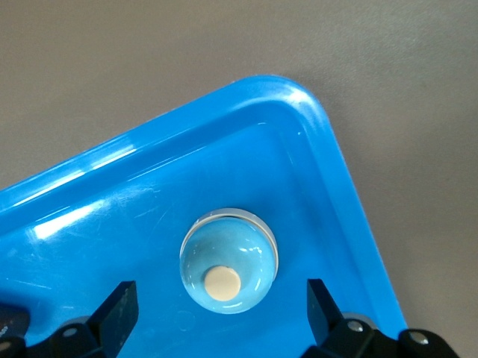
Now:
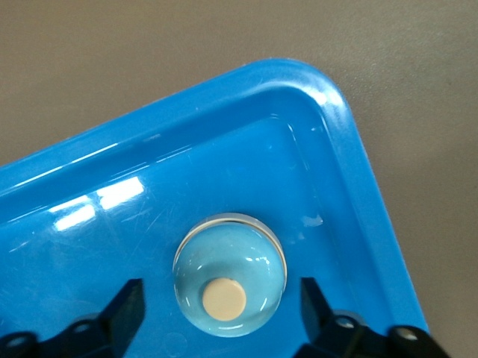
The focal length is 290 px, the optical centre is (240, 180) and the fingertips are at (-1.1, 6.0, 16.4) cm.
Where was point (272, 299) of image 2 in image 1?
[265, 281]
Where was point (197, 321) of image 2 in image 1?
[202, 301]
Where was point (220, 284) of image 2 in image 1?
[218, 271]
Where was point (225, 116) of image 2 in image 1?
[219, 126]
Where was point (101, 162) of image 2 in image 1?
[117, 168]
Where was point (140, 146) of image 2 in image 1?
[149, 153]
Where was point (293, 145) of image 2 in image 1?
[280, 147]
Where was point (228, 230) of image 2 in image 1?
[224, 225]
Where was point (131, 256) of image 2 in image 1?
[144, 246]
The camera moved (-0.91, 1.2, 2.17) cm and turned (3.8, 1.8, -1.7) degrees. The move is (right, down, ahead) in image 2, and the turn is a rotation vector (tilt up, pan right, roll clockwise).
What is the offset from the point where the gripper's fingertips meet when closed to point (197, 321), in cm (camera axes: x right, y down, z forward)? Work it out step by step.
In image 1: (202, 301)
Lens distortion: small
With the camera's turn undone = (202, 301) rotated by (-3.8, -1.8, 1.7) degrees = (187, 324)
Parallax in x = 187 - 197 = -10 px
Pixels from centre = 187 - 240 = -53 px
Depth = (focal length * move right - pixels from centre * move ahead) / parallax = (290 * (-0.91) - (-53) * 2.17) / (-10) = (-263.9 - (-115.01)) / (-10) = -148.89 / (-10) = 14.9 cm
Right of the camera = (x - centre x) * depth / focal length = (197 - 240) * 14.9 / 290 = -2.2 cm
Down from the camera = (y - centre y) * depth / focal length = (321 - 180) * 14.9 / 290 = 7.2 cm
Offset = (right, down, depth) - fingertips = (-2.2, 7.2, 14.9) - (-1.1, 6.0, 16.4) = (-1.1, 1.2, -1.5) cm
Between the fingers? maybe
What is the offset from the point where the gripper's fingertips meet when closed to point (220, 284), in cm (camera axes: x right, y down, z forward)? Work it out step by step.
In image 1: (218, 271)
Lens distortion: small
With the camera's turn undone = (218, 271) rotated by (-3.8, -1.8, 1.7) degrees = (205, 292)
Parallax in x = 205 - 220 = -15 px
Pixels from centre = 205 - 240 = -35 px
Depth = (focal length * move right - pixels from centre * move ahead) / parallax = (290 * (-0.91) - (-35) * 2.17) / (-15) = (-263.9 - (-75.95)) / (-15) = -187.95 / (-15) = 12.5 cm
Right of the camera = (x - centre x) * depth / focal length = (220 - 240) * 12.5 / 290 = -0.9 cm
Down from the camera = (y - centre y) * depth / focal length = (284 - 180) * 12.5 / 290 = 4.5 cm
Offset = (right, down, depth) - fingertips = (-0.9, 4.5, 12.5) - (-1.1, 6.0, 16.4) = (0.2, -1.5, -3.9) cm
Between the fingers? no
